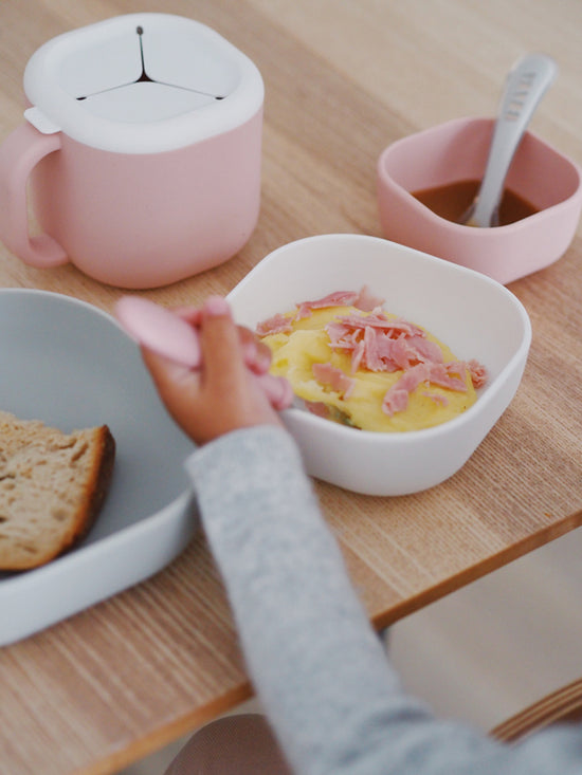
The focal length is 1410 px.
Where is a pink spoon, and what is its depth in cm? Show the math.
Location: (181, 340)
Edge pixels: (115, 305), (291, 402)
Apparent size = sqrt((291 - 115)^2 + (402 - 305)^2) = 201 px
Actual size ≈ 6.6 cm
Distance from the camera = focal length * actual size / apparent size = 1410 * 6.6 / 201 = 46.3 cm
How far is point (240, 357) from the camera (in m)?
0.469
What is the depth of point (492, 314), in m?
0.561
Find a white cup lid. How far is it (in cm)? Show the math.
Location: (141, 84)
Edge pixels: (24, 86), (261, 84)
Apparent size = sqrt((261 - 24)^2 + (86 - 84)^2) = 237 px
Actual size ≈ 9.8 cm
Distance from the camera = focal length * actual size / apparent size = 1410 * 9.8 / 237 = 58.3 cm
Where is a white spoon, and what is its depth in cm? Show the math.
Location: (509, 132)
Edge pixels: (475, 225), (539, 54)
Apparent size = sqrt((539 - 475)^2 + (225 - 54)^2) = 183 px
Actual size ≈ 8.3 cm
Distance from the camera = focal length * actual size / apparent size = 1410 * 8.3 / 183 = 64.0 cm
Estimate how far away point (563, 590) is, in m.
0.848
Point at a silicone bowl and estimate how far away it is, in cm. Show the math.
Location: (417, 303)
Edge pixels: (311, 238), (470, 454)
Apparent size = sqrt((470 - 311)^2 + (454 - 238)^2) = 268 px
Actual size ≈ 10.7 cm
Distance from the camera = focal length * actual size / apparent size = 1410 * 10.7 / 268 = 56.3 cm
